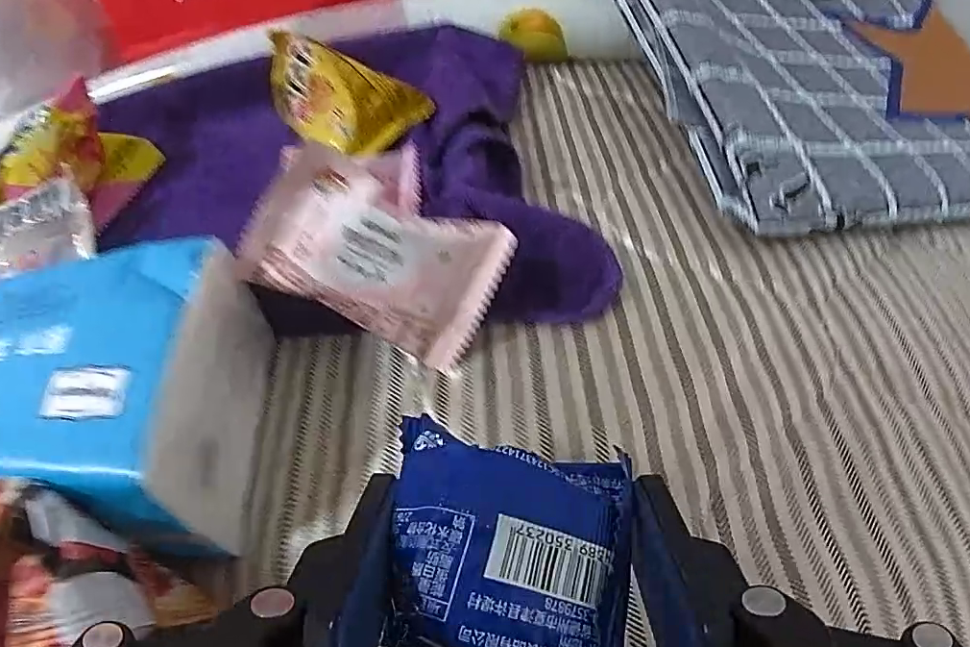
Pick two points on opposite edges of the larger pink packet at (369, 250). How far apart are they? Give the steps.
Physical size: about 7.7 cm
Endpoints: (262, 200), (487, 305)
Size in the image = sqrt((487 - 262)^2 + (305 - 200)^2) = 248 px
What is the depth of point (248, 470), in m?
0.169
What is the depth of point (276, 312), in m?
0.200
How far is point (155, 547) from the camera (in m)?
0.135
